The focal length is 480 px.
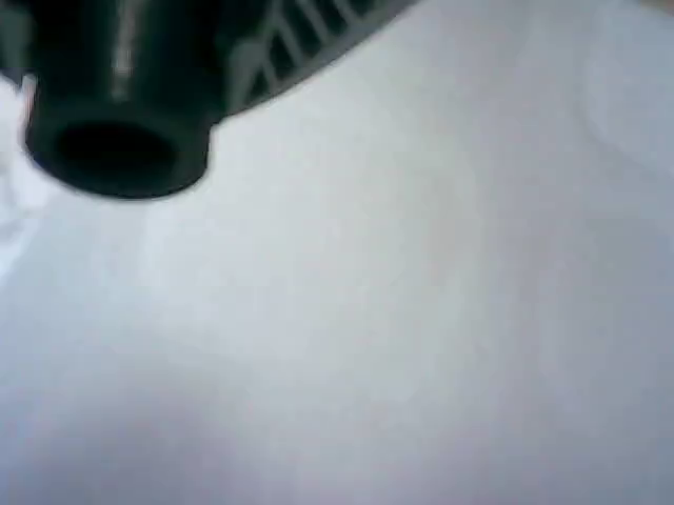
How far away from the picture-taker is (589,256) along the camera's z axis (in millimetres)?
190

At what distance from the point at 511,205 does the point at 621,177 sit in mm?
39

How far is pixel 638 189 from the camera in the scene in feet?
0.57

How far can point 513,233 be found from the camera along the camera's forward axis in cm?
18.7

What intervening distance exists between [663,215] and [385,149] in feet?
0.35

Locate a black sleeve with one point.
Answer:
(117, 137)

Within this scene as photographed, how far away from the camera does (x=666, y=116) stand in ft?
0.53

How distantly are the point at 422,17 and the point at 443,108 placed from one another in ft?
0.10

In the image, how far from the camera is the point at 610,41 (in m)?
0.15

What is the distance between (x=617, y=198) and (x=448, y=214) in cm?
6.1

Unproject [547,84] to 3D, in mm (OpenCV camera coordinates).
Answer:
(71, -53, 158)

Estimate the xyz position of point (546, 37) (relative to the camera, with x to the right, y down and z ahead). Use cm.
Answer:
(6.8, -6.5, 15.1)

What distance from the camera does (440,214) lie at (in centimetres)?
18.5

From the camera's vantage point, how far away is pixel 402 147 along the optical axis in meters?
0.17

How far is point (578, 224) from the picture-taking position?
18.3 cm
